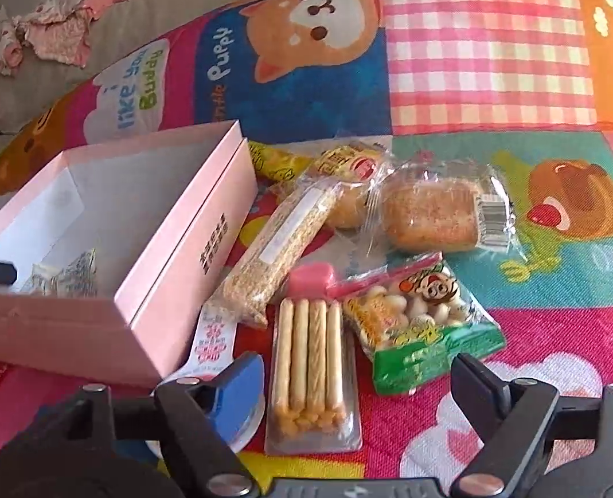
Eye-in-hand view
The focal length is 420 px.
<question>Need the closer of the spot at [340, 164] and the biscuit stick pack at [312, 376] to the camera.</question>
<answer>biscuit stick pack at [312, 376]</answer>
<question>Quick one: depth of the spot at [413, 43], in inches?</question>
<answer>14.0</answer>
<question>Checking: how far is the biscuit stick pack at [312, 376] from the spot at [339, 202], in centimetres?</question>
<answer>13.2</answer>
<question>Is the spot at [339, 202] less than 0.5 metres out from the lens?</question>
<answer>Yes.</answer>
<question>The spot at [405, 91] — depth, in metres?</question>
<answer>0.363</answer>
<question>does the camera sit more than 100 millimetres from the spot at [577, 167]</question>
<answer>Yes.</answer>
